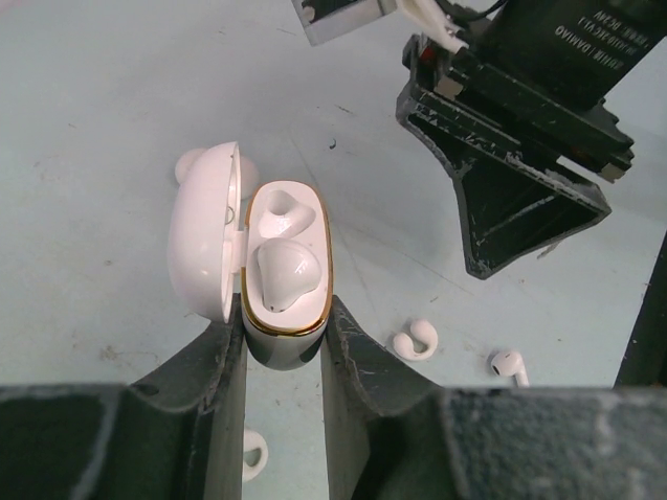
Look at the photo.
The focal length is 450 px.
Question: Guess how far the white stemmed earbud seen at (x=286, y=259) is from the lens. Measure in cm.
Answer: Its depth is about 10.7 cm.

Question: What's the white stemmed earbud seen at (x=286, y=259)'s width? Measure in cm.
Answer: I'd say 1.5 cm.

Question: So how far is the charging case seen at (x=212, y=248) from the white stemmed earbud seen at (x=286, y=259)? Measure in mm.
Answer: Roughly 18 mm.

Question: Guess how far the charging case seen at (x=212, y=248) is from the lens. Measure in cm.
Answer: About 9.8 cm from the camera.

